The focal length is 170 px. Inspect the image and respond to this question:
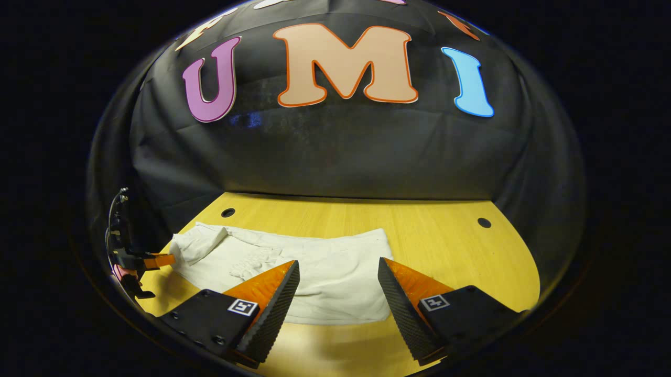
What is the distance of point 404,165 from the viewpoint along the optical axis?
0.416 meters

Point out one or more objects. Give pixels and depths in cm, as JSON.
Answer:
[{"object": "table", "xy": [445, 246], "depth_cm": 32.9}, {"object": "trousers", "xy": [324, 262], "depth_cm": 31.3}]

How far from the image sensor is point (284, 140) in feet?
1.270

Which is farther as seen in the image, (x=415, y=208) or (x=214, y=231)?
(x=415, y=208)

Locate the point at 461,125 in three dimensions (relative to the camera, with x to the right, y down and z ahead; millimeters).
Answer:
(341, -209, 323)

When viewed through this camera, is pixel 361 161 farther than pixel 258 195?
No

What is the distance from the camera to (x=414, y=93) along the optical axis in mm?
294

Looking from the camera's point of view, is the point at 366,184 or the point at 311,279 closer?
the point at 311,279

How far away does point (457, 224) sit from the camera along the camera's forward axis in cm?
39.3

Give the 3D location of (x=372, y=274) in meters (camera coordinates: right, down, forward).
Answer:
(0.071, 0.177, 0.284)

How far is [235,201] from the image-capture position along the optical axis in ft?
1.715

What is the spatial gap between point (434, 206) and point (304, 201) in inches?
16.63

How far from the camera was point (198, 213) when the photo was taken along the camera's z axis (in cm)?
48.3

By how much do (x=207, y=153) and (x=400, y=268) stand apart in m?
0.582

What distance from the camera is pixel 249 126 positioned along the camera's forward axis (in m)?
0.357

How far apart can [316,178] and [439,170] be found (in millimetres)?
356

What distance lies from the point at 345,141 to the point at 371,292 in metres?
0.374

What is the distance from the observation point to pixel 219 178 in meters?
0.474
